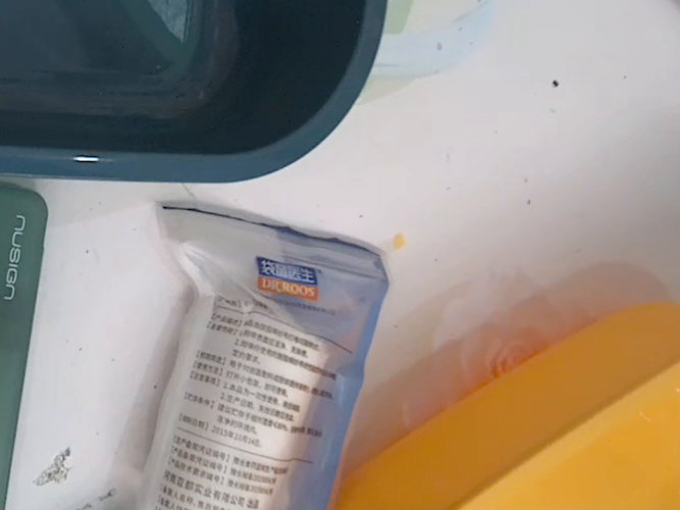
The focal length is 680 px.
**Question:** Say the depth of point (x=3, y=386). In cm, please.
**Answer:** About 21.5 cm from the camera.

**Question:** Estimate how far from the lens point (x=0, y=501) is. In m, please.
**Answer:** I'd estimate 0.220 m.

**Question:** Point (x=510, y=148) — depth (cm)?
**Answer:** 34.4 cm, roughly.

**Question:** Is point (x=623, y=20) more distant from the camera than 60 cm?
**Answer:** No

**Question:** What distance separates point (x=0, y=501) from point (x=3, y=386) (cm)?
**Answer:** ~4.0 cm

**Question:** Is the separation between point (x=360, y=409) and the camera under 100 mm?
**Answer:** No

